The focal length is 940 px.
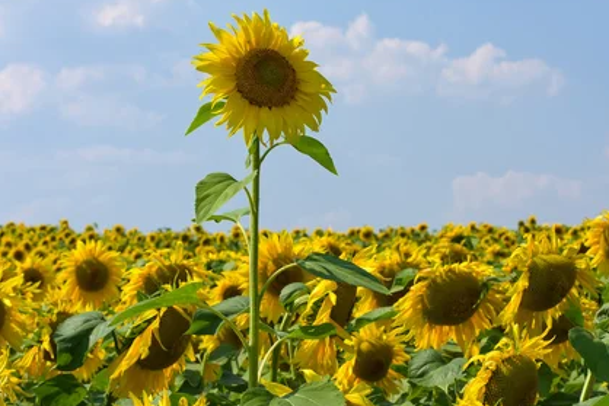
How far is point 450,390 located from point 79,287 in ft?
8.71

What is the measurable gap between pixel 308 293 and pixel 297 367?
0.85 m

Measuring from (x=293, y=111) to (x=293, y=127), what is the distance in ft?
0.22

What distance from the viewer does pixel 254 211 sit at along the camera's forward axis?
2954mm

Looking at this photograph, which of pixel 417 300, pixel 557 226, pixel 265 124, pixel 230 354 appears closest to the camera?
pixel 265 124

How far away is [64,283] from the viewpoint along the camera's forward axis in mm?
6397

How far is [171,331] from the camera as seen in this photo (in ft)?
12.1

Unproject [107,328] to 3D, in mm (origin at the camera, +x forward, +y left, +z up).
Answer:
(3403, 721, -458)

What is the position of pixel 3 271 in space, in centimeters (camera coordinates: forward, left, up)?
(528, 171, -39)

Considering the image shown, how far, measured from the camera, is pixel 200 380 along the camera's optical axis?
168 inches

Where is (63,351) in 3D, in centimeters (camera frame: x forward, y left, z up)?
(359, 93, -57)

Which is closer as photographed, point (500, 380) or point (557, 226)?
point (500, 380)

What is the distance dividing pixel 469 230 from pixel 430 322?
12079mm

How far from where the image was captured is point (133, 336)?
3.76 metres

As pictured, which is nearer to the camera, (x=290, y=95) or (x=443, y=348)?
(x=290, y=95)

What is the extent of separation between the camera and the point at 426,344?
5.00m

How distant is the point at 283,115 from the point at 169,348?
3.58 ft

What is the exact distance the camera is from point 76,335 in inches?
141

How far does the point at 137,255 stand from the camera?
11367 mm

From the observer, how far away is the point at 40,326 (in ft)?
17.1

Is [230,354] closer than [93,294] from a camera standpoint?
Yes

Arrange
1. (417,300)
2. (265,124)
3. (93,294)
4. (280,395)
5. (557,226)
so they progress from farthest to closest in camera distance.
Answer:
(557,226)
(93,294)
(417,300)
(265,124)
(280,395)

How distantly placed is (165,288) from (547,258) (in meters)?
2.08
